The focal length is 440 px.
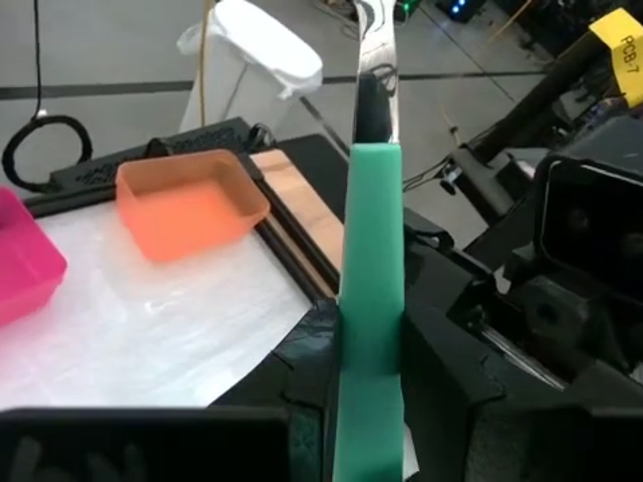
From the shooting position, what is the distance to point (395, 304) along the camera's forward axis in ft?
0.318

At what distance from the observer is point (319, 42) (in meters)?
3.380

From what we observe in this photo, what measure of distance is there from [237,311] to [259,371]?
21.14 inches

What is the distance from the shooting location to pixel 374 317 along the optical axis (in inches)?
3.79

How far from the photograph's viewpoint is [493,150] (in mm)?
967

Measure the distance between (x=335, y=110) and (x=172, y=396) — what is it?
2650mm

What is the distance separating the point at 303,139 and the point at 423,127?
1.356 metres

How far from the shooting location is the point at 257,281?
0.637 metres

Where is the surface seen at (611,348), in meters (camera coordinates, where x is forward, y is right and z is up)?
(0.148, 0.100, -0.037)

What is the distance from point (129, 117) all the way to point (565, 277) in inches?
81.70

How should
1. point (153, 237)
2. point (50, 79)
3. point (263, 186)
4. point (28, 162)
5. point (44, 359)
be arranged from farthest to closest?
point (50, 79)
point (28, 162)
point (263, 186)
point (153, 237)
point (44, 359)

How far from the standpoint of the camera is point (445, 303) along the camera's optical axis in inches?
6.28

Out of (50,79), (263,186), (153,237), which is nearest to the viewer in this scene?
(153,237)

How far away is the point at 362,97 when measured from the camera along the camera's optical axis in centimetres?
10.3

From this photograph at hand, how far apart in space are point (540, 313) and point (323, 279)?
536mm

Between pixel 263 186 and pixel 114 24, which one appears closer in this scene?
pixel 263 186

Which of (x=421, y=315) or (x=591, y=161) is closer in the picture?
(x=421, y=315)

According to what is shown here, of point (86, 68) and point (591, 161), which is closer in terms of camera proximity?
point (591, 161)

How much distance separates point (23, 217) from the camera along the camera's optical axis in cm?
45.5

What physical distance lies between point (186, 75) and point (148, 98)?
1.147ft

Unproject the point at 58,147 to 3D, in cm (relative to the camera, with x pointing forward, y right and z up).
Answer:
(154.2, -94.7, 33.5)

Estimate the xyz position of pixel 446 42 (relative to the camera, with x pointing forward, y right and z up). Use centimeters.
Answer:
(492.7, 141.9, 225.8)

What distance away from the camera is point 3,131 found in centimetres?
155.2
